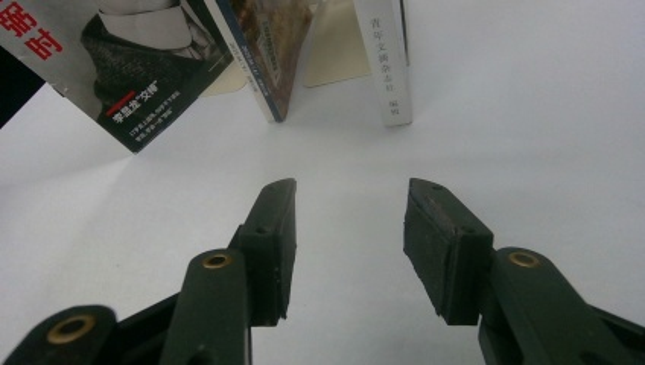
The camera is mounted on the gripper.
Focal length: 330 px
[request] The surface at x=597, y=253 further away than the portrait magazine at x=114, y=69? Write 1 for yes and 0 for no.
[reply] 0
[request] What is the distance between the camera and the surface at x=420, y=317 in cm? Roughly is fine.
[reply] About 14cm.
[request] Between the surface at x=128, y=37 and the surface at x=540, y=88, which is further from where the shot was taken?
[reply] The surface at x=128, y=37.
